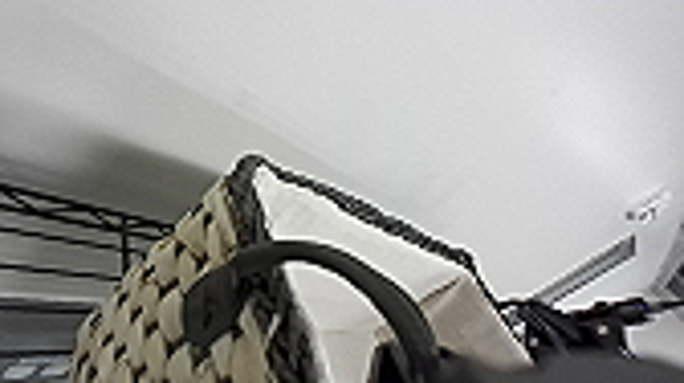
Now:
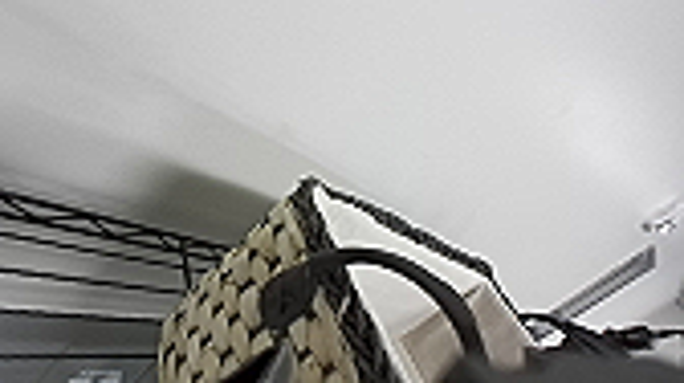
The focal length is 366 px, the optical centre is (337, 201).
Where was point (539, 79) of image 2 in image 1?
[529, 52]
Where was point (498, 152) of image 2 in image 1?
[482, 132]
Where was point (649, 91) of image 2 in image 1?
[645, 72]
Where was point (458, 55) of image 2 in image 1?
[439, 18]
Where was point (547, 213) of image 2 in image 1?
[531, 199]
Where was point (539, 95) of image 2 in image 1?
[528, 71]
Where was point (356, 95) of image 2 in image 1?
[322, 60]
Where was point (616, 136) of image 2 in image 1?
[607, 120]
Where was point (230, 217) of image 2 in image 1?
[181, 194]
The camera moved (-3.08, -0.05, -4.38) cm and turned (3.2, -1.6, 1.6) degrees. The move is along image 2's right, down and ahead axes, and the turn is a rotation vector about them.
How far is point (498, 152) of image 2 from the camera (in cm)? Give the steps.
In image 1: (482, 132)
Lens distortion: small
Corrected for the turn = (482, 132) rotated by (-3.2, 1.6, -1.6) degrees = (491, 148)
Disparity in x = 491 - 498 = -7 px, too small to triangulate
Depth ≈ 60.9 cm
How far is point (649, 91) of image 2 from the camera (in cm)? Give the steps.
In image 1: (645, 72)
Lens distortion: small
Corrected for the turn = (645, 72) rotated by (-3.2, 1.6, -1.6) degrees = (653, 83)
Disparity in y = 83 - 91 = -8 px, too small to triangulate
Depth ≈ 64.7 cm
